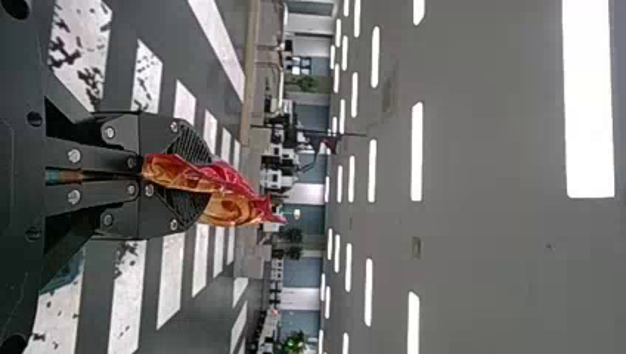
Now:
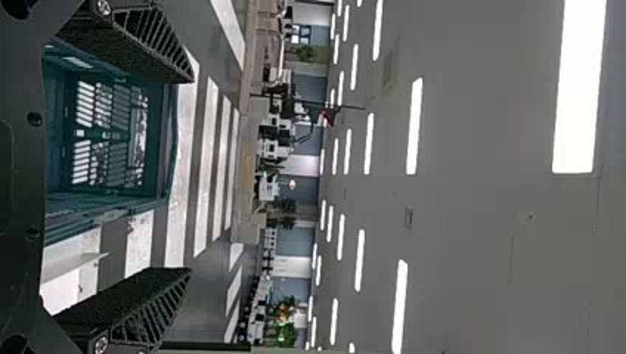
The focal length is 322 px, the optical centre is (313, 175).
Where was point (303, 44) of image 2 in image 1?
[304, 75]
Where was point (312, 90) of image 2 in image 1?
[314, 119]
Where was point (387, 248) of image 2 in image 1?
[396, 279]
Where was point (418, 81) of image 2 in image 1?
[418, 106]
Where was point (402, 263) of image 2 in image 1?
[412, 295]
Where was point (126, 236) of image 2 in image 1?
[113, 281]
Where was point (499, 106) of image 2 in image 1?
[504, 128]
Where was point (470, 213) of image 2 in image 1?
[481, 241]
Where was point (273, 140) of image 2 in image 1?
[276, 170]
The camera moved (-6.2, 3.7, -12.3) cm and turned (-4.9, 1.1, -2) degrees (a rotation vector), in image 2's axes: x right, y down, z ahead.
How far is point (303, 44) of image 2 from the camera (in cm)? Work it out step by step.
Match in image 1: (304, 75)
Lens distortion: small
Without the rotation = (304, 75) rotated by (4.9, -1.1, 2) degrees = (302, 43)
Parallax in x = 302 - 303 = -1 px, too small to triangulate
Depth by eye ≈ 1489.9 cm
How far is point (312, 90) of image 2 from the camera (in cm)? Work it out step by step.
Match in image 1: (314, 119)
Lens distortion: small
Without the rotation = (314, 119) rotated by (4.9, -1.1, 2) degrees = (310, 90)
Parallax in x = 310 - 312 = -2 px, too small to triangulate
Depth by eye ≈ 1527.6 cm
